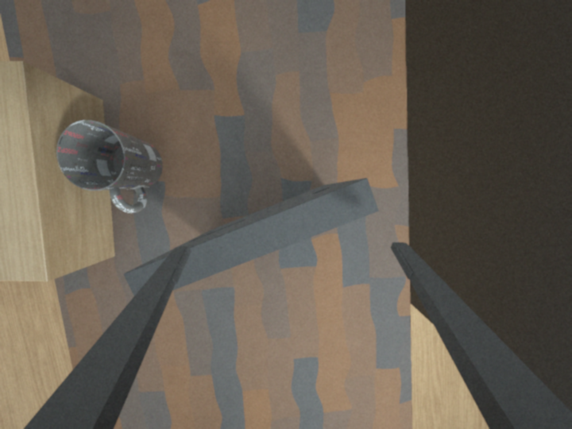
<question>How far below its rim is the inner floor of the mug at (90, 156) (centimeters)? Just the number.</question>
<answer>6.7</answer>
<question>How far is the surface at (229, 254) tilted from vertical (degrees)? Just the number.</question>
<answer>90</answer>
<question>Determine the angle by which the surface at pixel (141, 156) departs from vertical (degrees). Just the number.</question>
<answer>3</answer>
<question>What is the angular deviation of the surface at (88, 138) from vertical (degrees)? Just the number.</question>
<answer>2</answer>
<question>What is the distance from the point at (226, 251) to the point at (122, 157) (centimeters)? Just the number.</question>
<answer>25.1</answer>
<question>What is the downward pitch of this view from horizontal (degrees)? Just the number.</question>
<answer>84</answer>
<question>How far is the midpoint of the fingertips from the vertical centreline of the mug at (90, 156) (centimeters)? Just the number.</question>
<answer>21.3</answer>
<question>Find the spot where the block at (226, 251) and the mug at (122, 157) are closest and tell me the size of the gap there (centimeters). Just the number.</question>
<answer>7.8</answer>
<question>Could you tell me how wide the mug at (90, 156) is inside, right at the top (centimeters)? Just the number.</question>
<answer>6.8</answer>
